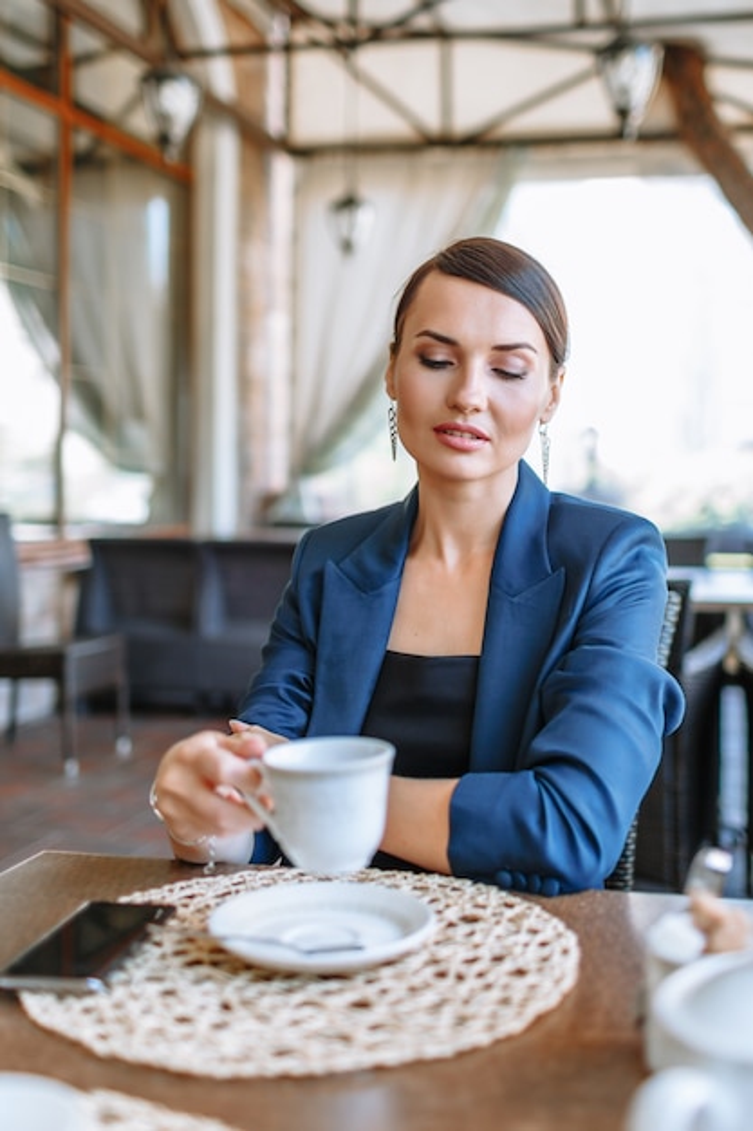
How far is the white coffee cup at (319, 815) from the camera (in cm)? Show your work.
Edges: (245, 798), (387, 798)
Real size ≈ 10.3 cm
Size in the image = 387 − 245 = 142 px
Focal length ≈ 1220 px
Depth = focal length × real size / size in the image = 1220 × 10.3 / 142 = 88.5 cm
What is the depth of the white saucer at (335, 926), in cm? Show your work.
Edges: (207, 925), (434, 924)
Real size ≈ 18.7 cm
Size in the image = √((434 − 207)² + (925 − 924)²) = 227 px
Depth = focal length × real size / size in the image = 1220 × 18.7 / 227 = 100.5 cm
